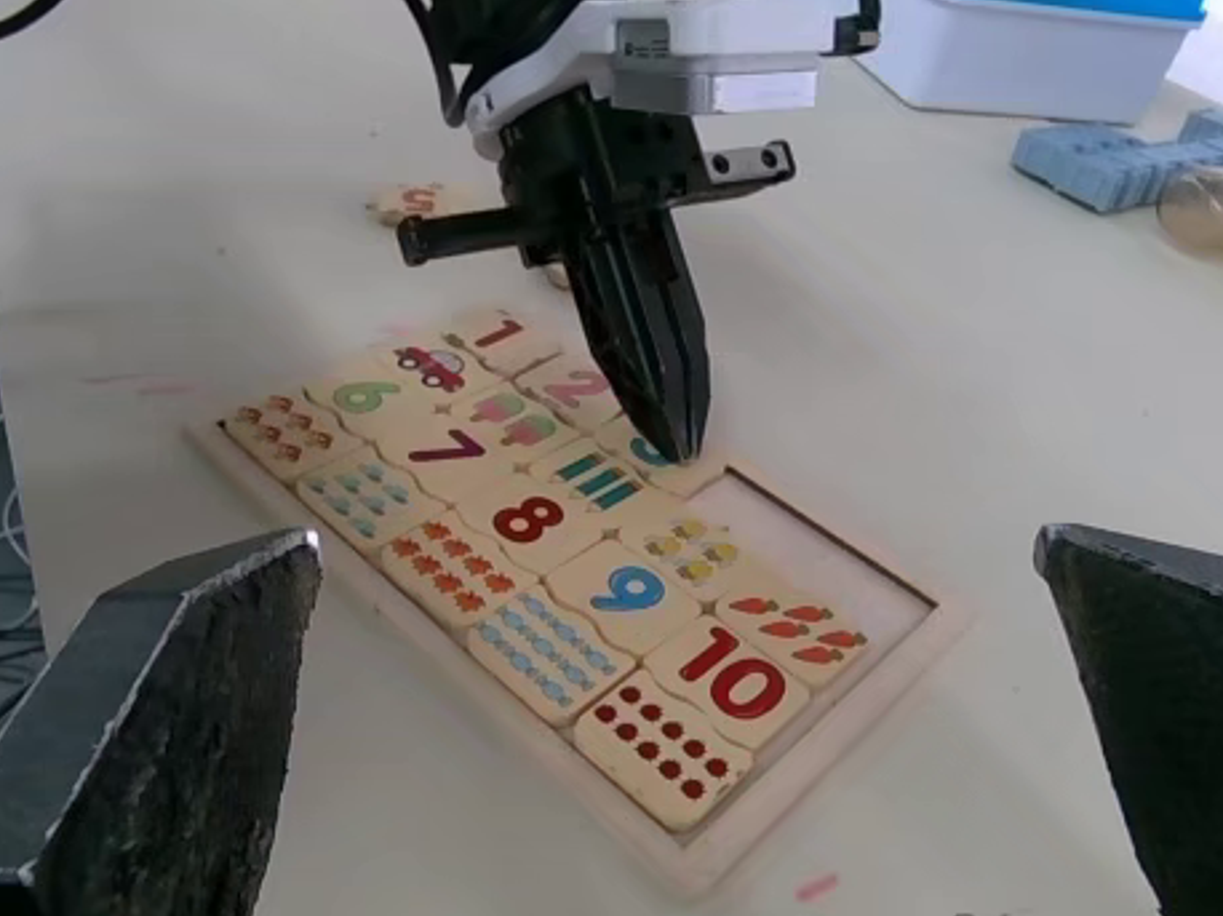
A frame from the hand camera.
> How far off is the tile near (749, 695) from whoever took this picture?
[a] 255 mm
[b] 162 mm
[a]
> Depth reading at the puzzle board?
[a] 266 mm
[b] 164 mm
[a]
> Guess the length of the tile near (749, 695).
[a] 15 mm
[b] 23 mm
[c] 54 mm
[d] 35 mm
[d]
